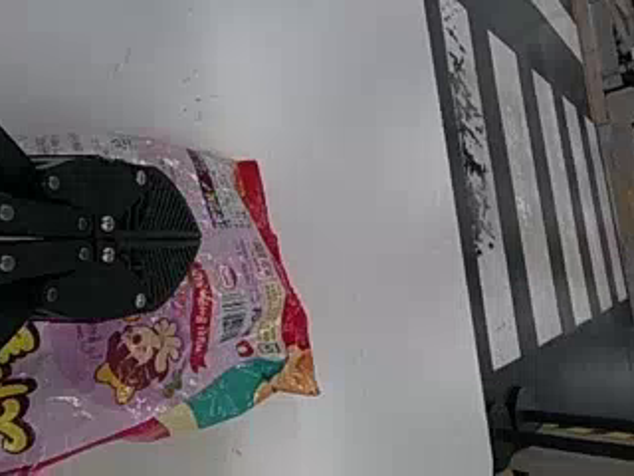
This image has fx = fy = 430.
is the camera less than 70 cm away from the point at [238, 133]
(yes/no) Yes
